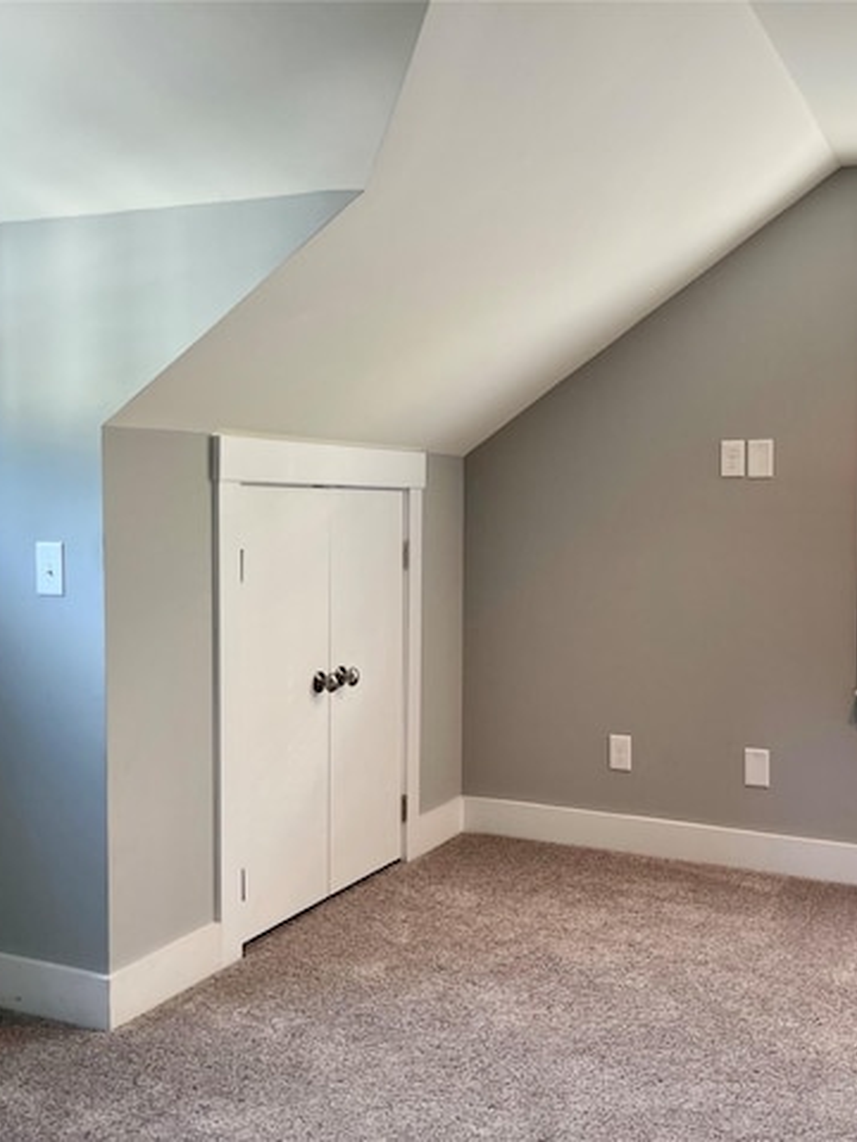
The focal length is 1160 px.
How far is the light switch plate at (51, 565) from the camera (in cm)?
262.5
